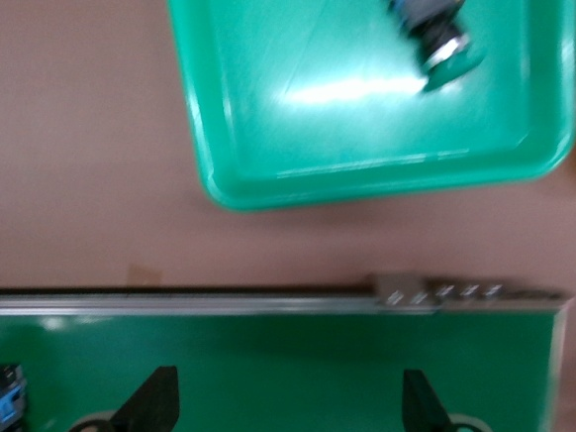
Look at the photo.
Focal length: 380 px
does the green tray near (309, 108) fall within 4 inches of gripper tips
No.
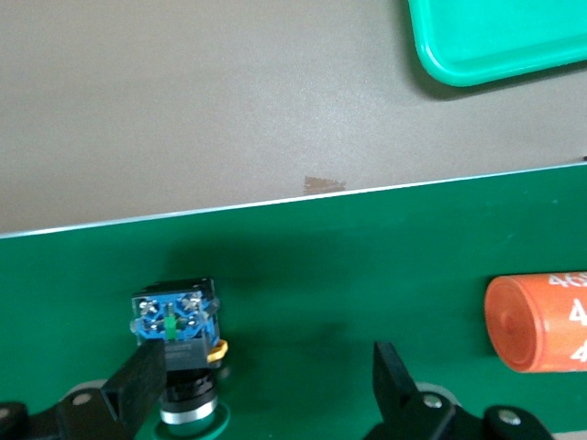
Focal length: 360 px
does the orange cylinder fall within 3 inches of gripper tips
No.
